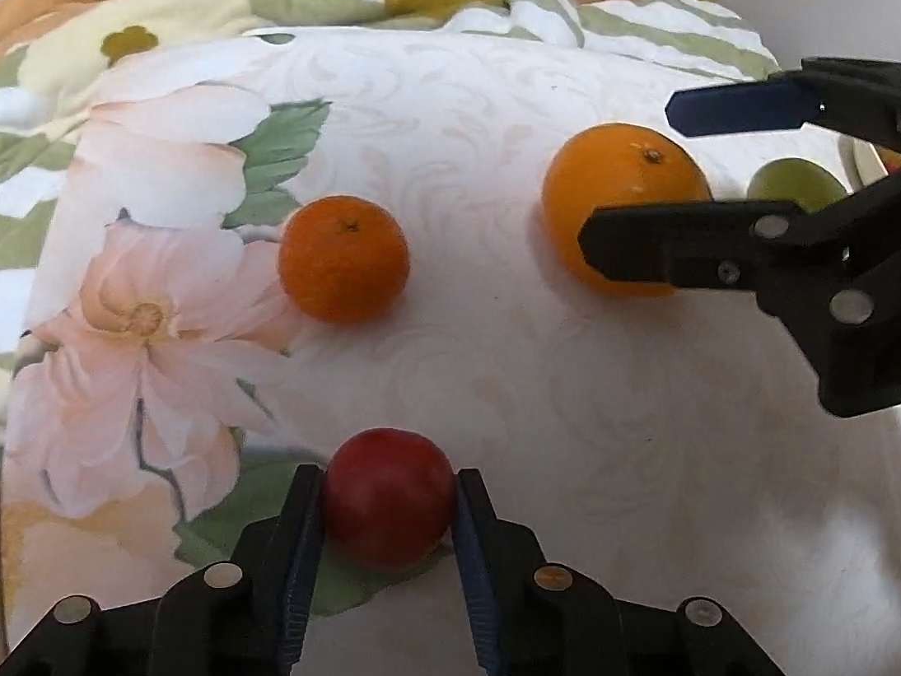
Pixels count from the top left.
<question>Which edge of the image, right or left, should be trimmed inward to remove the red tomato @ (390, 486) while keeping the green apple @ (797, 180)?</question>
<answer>Left.</answer>
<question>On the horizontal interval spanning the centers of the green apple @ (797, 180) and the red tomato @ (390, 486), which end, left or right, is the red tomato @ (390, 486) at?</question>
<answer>Left.</answer>
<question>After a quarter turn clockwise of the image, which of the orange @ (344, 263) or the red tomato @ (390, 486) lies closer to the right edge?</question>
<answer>The orange.</answer>
